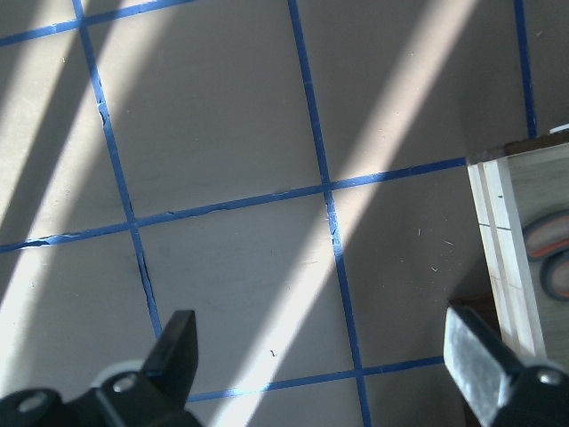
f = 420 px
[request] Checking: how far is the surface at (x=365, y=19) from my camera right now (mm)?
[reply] 456 mm
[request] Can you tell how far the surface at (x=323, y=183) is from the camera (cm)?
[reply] 48 cm
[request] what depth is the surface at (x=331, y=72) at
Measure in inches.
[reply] 18 in
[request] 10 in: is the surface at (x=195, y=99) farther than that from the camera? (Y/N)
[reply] Y
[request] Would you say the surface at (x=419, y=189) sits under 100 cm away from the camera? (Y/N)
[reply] Y
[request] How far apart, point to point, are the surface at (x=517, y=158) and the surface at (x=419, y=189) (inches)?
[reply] 5 in
